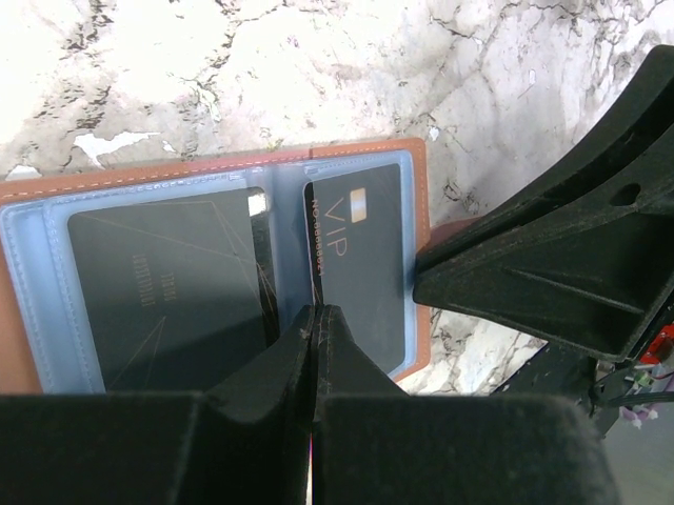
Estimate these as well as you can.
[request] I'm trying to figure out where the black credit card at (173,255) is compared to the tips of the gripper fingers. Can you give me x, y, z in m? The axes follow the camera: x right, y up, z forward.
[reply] [-0.039, 0.019, -0.023]
